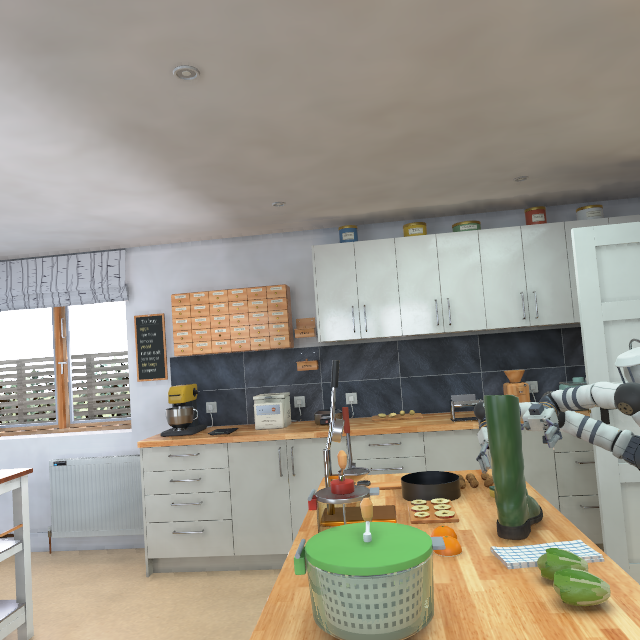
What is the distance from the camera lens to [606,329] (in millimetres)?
2923

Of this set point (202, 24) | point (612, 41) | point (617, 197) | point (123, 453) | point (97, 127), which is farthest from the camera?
point (123, 453)

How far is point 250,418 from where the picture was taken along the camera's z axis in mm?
4200

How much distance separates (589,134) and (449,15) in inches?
55.11

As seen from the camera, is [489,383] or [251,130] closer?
[251,130]

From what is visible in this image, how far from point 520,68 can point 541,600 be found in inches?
68.37

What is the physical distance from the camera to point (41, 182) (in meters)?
2.76

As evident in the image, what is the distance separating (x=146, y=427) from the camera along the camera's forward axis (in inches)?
169.26

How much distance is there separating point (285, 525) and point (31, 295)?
9.121 feet

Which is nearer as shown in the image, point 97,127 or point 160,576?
point 97,127

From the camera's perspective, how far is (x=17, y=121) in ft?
6.82

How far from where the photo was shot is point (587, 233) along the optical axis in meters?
2.95

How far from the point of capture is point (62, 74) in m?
1.77

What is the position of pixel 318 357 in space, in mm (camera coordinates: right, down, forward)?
(-12, 289, 4166)

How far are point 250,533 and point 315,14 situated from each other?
3091 mm

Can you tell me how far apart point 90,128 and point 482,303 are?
2663 mm

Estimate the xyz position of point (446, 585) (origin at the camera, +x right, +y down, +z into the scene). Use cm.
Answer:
(27.2, 57.0, 116.0)

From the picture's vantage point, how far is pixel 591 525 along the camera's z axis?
10.973ft

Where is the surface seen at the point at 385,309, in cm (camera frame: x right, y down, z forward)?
(46.3, -7.4, 381.8)

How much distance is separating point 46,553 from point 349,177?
147.33 inches

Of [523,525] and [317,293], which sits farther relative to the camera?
[317,293]

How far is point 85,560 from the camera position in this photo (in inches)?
159.70

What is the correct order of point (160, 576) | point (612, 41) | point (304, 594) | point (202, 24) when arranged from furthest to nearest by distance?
point (160, 576) → point (612, 41) → point (202, 24) → point (304, 594)
